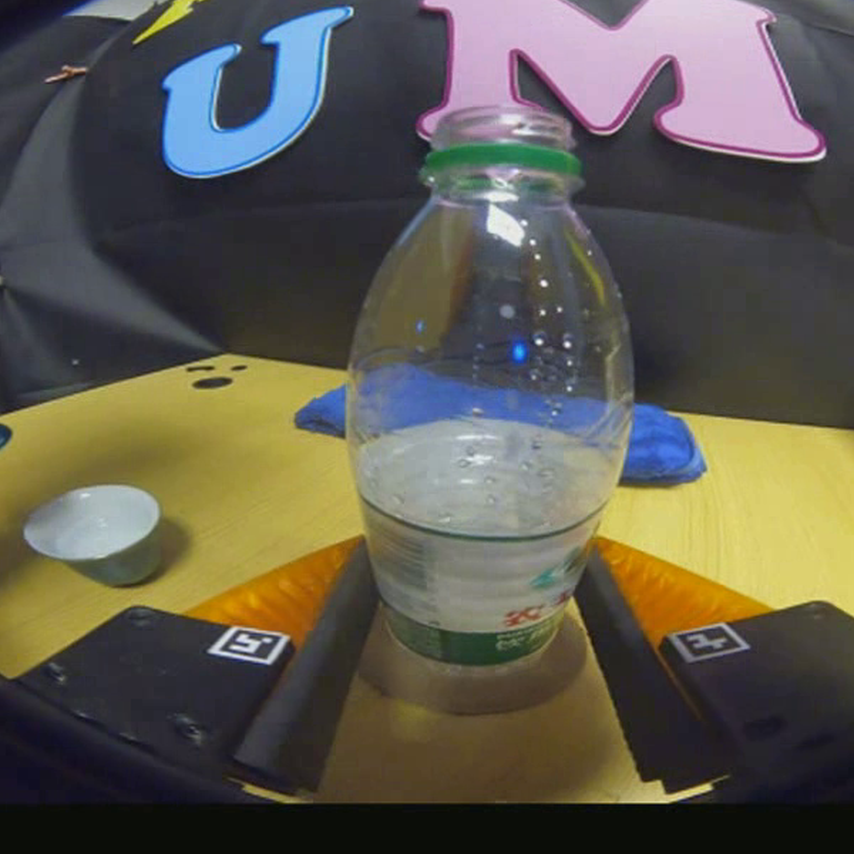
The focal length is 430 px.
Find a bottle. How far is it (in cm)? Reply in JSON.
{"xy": [488, 377], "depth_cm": 8.3}
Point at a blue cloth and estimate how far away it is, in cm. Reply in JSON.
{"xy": [665, 463], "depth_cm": 28.1}
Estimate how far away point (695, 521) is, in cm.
24.1
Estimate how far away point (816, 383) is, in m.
0.38
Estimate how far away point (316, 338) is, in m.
0.57
